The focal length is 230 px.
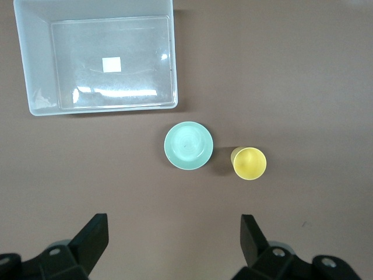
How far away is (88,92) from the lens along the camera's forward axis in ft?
1.88

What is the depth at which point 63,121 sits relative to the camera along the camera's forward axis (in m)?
0.58

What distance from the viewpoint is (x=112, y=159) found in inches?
23.48

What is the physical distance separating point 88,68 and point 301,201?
664 millimetres

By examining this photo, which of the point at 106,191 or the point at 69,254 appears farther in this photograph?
the point at 106,191

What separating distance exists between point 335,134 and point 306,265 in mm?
604

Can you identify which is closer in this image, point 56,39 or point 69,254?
point 69,254

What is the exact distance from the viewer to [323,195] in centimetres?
61.8

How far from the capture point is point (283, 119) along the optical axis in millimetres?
590

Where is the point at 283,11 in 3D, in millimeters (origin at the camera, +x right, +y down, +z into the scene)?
(236, -325, 555)

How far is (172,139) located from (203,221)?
0.793 feet

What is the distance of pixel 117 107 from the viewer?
580 millimetres

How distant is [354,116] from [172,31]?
0.51 metres

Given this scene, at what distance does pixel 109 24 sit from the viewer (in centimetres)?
55.2

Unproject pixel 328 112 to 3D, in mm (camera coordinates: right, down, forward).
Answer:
(369, -79, 589)

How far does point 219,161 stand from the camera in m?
0.60

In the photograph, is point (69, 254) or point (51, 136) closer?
point (69, 254)
